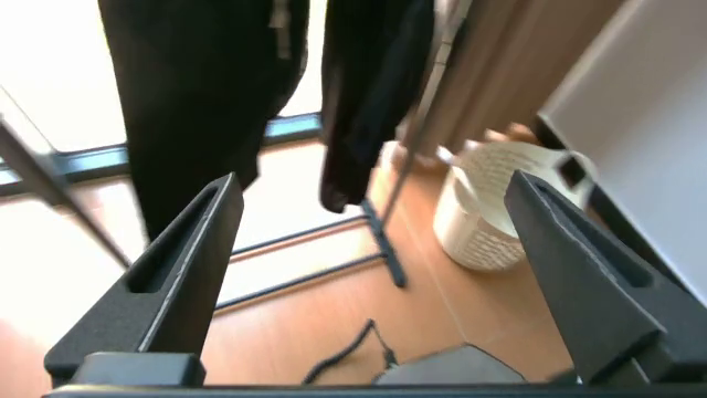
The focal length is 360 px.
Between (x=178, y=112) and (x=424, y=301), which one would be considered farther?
(x=424, y=301)

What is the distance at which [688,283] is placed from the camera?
1265 millimetres

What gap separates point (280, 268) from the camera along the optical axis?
1208 mm

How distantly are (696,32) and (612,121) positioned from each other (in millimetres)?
361

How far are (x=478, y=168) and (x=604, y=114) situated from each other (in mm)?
626

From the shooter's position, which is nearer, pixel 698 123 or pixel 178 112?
pixel 178 112

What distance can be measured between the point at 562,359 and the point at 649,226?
65.9 cm

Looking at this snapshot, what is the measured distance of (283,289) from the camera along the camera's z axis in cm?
116.0

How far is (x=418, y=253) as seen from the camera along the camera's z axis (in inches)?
51.83

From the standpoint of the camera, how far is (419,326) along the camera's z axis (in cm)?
115.8

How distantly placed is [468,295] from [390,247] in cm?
32.0

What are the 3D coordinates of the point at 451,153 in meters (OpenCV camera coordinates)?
(0.440, -0.201, 1.567)

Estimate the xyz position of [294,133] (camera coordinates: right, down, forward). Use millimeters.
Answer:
(-241, -281, 1531)

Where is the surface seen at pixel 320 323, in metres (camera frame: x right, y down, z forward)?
(-0.094, 0.390, 1.119)

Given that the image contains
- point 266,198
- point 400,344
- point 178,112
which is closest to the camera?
point 178,112

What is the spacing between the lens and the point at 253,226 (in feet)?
4.23

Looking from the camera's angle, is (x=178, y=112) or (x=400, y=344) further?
(x=400, y=344)

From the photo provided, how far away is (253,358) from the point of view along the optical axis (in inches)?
40.75

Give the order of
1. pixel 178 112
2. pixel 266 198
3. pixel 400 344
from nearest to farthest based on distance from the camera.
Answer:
pixel 178 112 → pixel 400 344 → pixel 266 198

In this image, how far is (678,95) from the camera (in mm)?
1207

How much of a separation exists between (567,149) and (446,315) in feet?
3.28

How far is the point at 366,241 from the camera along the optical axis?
4.318 ft

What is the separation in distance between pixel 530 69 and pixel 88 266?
1.70 metres
